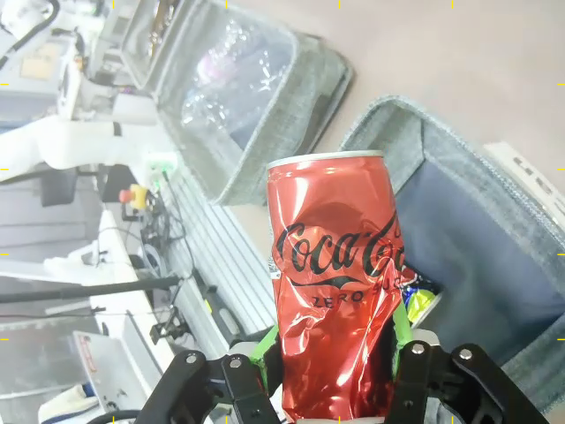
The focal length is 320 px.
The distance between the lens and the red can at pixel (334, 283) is 4.0 in.
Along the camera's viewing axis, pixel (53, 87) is 108.5 in out.
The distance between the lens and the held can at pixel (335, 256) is 4.0 in.
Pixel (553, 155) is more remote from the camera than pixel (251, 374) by 4.2 in.
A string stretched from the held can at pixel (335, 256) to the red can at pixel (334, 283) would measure 0.3 in.
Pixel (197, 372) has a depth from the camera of 3.7 in.
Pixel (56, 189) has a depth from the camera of 96.3 in.
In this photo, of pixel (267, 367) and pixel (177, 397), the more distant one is pixel (267, 367).
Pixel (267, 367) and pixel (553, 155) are 11.1 in apart.
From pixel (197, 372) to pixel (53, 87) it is 155.6 in.
